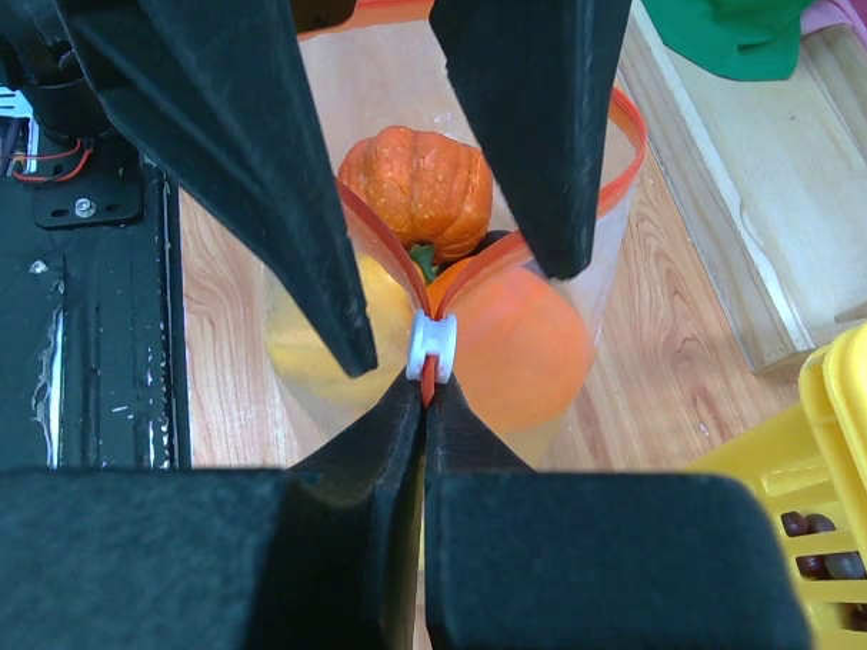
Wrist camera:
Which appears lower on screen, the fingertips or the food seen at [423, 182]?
The fingertips
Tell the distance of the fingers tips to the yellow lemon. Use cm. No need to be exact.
About 12 cm
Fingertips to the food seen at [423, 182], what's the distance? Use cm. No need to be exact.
About 13 cm
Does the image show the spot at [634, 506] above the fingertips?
No
